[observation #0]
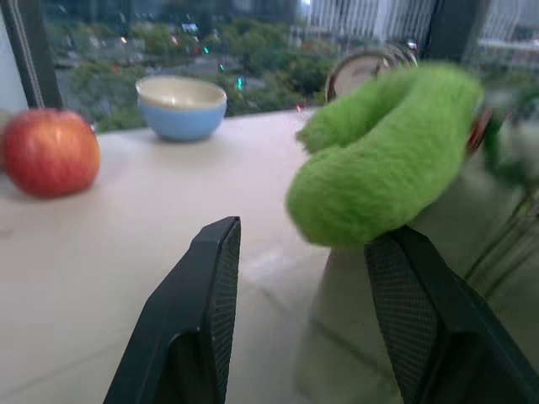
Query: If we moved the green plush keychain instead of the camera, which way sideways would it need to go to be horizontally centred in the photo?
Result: left
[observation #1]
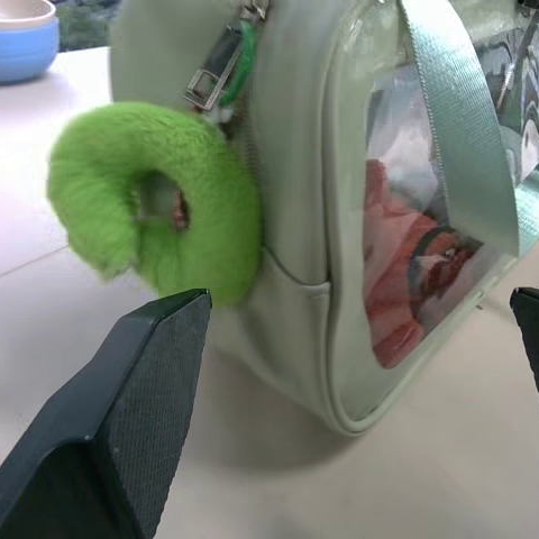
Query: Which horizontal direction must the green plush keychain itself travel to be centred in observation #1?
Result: right
